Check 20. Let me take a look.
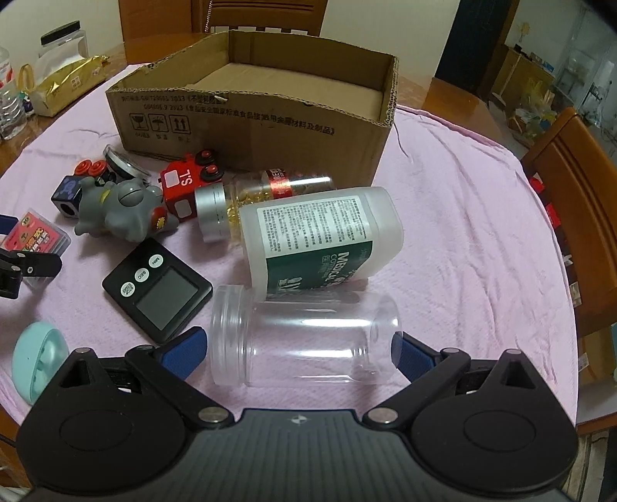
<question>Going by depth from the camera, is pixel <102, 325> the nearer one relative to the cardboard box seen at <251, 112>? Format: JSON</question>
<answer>{"value": true}</answer>
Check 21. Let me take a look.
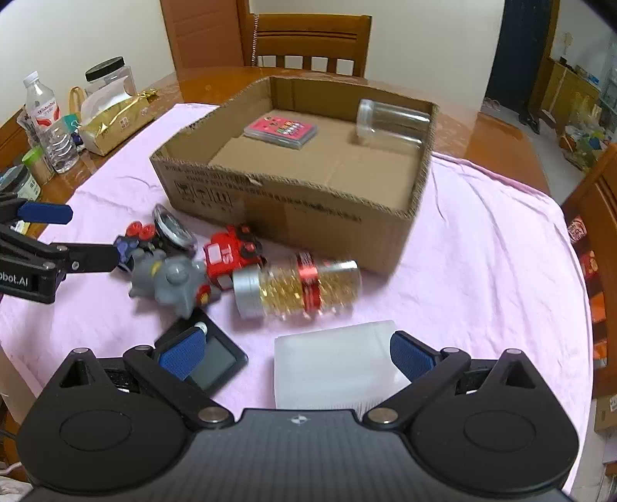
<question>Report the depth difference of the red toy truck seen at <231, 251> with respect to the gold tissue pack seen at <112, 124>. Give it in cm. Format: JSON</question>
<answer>{"value_cm": -14.9}</answer>
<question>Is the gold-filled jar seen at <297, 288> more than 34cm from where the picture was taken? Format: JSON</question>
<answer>{"value": false}</answer>
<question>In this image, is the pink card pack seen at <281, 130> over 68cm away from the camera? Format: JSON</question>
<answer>{"value": false}</answer>
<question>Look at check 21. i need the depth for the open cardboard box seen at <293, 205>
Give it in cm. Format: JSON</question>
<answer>{"value_cm": 21.7}</answer>
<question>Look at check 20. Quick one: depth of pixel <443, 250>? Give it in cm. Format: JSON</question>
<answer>{"value_cm": 21.6}</answer>
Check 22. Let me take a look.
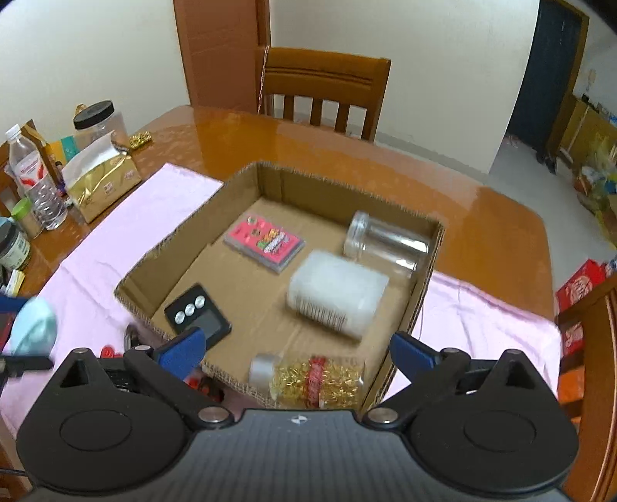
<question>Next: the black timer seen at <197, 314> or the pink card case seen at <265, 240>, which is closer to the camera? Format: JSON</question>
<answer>{"value": "black timer"}</answer>
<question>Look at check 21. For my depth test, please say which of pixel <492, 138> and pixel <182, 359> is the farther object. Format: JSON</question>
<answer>{"value": "pixel <492, 138>"}</answer>
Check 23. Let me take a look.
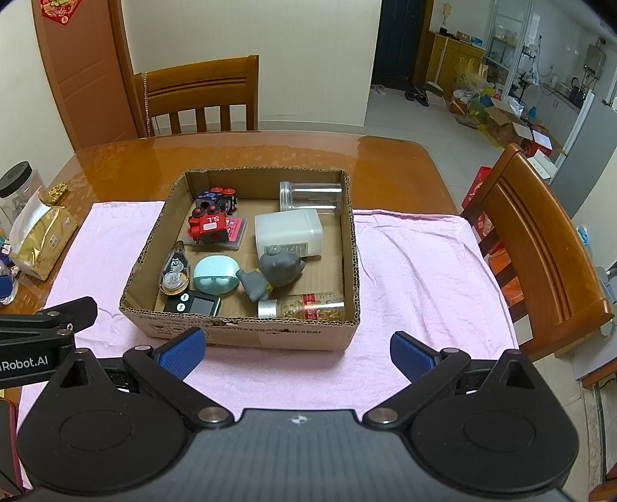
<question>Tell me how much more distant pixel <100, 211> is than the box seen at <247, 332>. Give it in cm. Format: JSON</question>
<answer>{"value_cm": 17.3}</answer>
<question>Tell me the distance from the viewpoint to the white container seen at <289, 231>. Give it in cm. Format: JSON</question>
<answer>{"value_cm": 34.4}</answer>
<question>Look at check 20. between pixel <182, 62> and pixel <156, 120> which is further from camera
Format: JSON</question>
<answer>{"value": "pixel <182, 62>"}</answer>
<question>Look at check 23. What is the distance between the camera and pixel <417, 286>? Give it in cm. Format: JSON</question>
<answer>{"value_cm": 37.4}</answer>
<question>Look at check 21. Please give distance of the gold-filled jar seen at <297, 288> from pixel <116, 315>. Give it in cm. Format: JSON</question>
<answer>{"value_cm": 18.0}</answer>
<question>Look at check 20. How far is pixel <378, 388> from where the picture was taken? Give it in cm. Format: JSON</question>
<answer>{"value_cm": 15.8}</answer>
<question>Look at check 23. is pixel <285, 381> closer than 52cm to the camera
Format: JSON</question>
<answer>{"value": true}</answer>
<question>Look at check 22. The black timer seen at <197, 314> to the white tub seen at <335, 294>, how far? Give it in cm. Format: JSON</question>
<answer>{"value_cm": 14.2}</answer>
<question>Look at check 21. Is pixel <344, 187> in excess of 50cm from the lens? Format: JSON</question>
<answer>{"value": false}</answer>
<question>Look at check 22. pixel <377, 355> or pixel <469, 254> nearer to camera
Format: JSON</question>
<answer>{"value": "pixel <377, 355>"}</answer>
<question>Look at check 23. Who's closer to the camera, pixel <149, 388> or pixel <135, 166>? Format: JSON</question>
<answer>{"value": "pixel <149, 388>"}</answer>
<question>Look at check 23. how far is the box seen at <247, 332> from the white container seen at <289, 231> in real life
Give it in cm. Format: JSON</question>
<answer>{"value_cm": 13.2}</answer>
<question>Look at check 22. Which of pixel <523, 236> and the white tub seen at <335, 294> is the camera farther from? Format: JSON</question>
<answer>{"value": "pixel <523, 236>"}</answer>
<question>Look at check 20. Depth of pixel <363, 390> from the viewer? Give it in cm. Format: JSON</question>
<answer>{"value_cm": 15.7}</answer>
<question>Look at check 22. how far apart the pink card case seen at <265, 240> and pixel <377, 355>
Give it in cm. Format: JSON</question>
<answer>{"value_cm": 18.0}</answer>
